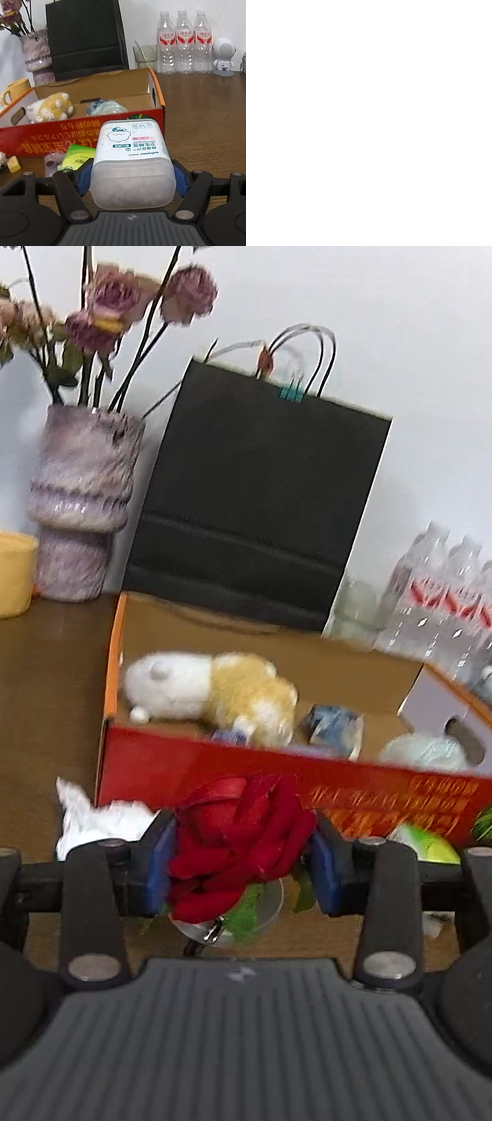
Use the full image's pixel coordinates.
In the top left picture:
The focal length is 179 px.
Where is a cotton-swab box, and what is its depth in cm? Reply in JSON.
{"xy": [132, 163], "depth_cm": 10.6}
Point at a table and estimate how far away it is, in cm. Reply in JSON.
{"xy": [228, 127], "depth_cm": 29.9}
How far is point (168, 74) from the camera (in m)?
0.62
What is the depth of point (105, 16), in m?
0.48
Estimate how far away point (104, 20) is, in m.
0.49
